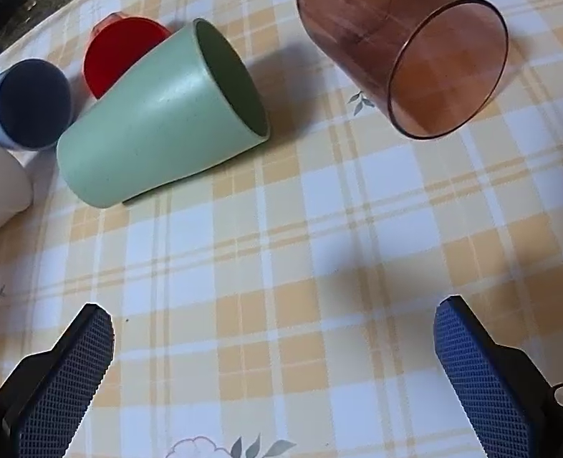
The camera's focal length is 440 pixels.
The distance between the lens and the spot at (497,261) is 16.6 cm.
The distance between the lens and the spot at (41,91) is 29.8 cm.
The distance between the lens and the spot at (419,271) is 17.7 cm.
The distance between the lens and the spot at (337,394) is 16.8 cm.
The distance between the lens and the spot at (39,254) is 27.0 cm.
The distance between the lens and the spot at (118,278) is 23.4 cm.
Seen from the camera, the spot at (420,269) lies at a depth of 17.8 cm.
